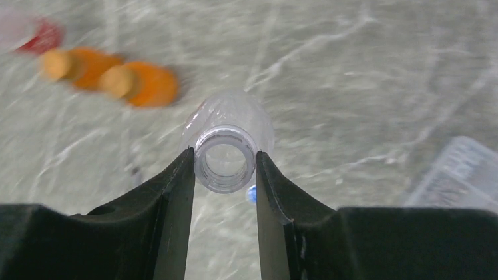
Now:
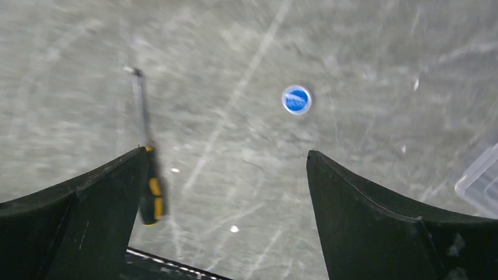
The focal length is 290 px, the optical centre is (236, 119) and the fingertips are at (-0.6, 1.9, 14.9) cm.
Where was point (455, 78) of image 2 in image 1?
[362, 177]
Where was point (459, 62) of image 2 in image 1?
[364, 167]
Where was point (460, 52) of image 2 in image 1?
[364, 160]
